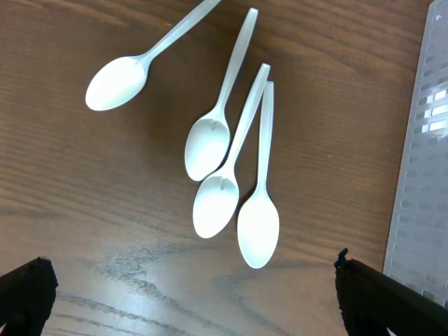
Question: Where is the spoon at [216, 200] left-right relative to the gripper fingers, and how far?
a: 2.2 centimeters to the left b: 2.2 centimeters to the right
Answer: b

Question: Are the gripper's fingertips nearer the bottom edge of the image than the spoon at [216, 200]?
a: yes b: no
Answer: a

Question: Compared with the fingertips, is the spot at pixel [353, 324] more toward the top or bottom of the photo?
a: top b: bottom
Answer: b

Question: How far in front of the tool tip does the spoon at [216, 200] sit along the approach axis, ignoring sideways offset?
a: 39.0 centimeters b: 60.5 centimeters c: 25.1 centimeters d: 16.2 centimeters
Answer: d

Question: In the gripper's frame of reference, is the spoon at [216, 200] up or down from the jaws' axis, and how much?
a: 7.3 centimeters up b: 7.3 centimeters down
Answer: b

